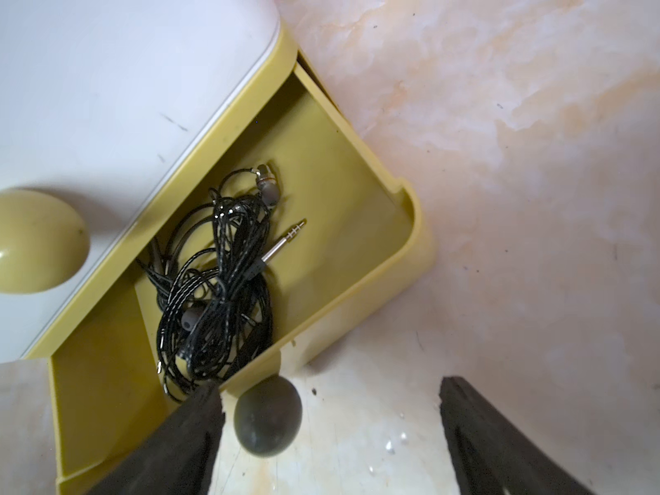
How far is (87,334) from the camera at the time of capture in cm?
16.9

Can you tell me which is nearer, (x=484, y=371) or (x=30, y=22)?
(x=30, y=22)

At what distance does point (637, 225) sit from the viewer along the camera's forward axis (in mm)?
105

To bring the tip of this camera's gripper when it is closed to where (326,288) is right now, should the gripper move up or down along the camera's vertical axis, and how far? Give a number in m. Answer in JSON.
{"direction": "up", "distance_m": 0.029}

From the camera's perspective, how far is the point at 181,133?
0.323 ft

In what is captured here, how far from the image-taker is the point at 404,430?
12.9 centimetres

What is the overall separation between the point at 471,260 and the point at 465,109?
71mm

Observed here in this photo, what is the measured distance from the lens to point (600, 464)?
3.93 inches

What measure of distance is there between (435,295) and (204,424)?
10.4 cm

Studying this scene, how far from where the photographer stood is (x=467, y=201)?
0.432 feet

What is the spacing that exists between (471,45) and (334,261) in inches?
4.95

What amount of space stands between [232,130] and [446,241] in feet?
0.346

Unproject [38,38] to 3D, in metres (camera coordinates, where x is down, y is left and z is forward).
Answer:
(-0.046, 0.068, 0.064)

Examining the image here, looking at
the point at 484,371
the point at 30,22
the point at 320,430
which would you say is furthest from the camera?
the point at 320,430

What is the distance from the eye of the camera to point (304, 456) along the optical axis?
0.484ft

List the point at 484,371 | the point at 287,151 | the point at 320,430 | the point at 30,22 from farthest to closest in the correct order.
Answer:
the point at 287,151 → the point at 320,430 → the point at 484,371 → the point at 30,22

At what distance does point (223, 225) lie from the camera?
0.163 meters

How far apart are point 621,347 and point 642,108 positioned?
0.087 m

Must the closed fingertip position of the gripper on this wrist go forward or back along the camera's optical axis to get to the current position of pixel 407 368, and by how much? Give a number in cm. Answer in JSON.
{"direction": "forward", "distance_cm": 3.6}

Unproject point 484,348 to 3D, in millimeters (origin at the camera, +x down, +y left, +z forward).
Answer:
(40, -66, 120)

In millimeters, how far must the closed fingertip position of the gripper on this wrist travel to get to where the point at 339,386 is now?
52

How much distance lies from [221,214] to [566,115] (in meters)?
0.178

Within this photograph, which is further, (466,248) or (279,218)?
(279,218)

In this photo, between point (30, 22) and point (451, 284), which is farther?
point (451, 284)

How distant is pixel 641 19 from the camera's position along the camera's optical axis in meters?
0.113

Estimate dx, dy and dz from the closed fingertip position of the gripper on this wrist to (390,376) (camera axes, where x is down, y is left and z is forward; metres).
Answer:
(0.009, -0.029, 0.039)

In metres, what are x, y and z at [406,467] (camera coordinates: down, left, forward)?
(0.092, -0.034, 0.126)
